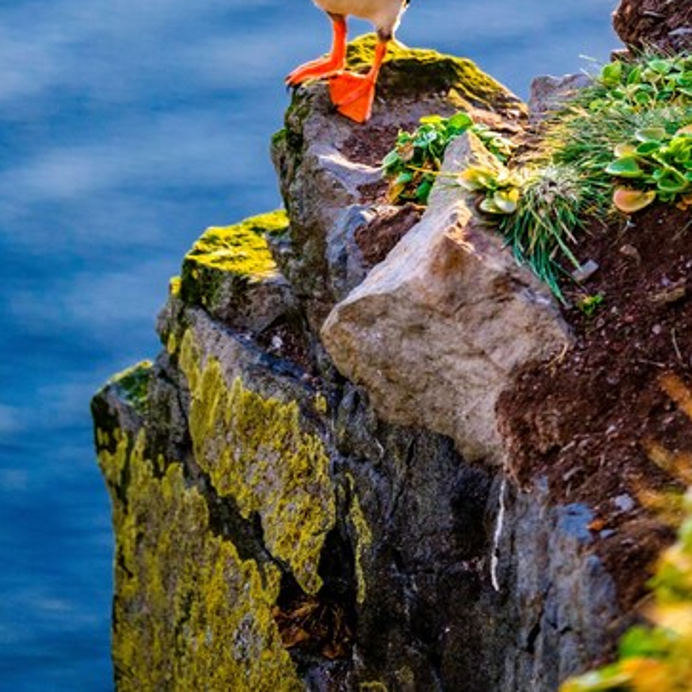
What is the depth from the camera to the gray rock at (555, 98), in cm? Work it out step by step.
Opposite edges: (531, 124), (584, 73)
Actual size parallel to the image plane ~ 24.3 cm
Size in the image = sqrt((584 - 531)**2 + (124 - 73)**2) = 74 px
Focal length ~ 3900 px
Depth = focal length * actual size / size in the image = 3900 * 24.3 / 74 = 1280.7 cm
